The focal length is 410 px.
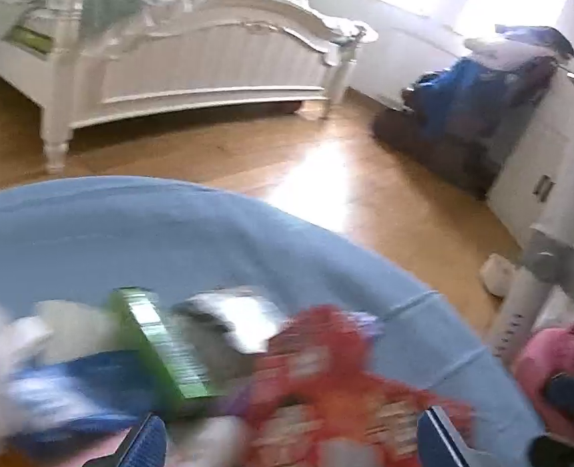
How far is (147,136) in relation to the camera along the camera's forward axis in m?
1.733

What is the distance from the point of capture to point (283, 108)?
258.5cm

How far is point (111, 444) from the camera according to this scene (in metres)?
0.142

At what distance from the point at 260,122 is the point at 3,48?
56.51 inches

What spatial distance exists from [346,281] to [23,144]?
5.342 ft

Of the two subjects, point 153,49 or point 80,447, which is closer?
point 80,447

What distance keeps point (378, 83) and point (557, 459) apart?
11.925 feet

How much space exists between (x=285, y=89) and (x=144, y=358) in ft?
7.332

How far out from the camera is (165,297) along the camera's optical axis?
253 millimetres

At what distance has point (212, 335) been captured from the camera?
227 mm

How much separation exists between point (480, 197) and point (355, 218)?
53.79 inches

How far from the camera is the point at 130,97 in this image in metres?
1.447

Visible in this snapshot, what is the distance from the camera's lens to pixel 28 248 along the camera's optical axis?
0.244 metres

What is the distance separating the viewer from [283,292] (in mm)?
293

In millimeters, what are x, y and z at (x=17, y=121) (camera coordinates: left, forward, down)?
(1223, 1561, -575)

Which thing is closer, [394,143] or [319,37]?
[319,37]

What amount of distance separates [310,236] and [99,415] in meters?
0.241

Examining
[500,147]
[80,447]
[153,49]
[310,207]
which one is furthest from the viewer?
[500,147]

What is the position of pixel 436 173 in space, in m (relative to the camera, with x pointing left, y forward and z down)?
(-0.979, 2.585, -0.424)

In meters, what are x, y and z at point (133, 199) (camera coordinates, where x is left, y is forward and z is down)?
(0.124, 0.320, -0.031)

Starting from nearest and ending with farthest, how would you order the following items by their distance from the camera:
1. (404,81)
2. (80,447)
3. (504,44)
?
1. (80,447)
2. (504,44)
3. (404,81)

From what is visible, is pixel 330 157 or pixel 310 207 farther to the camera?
pixel 330 157

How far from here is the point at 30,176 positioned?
125.7 cm
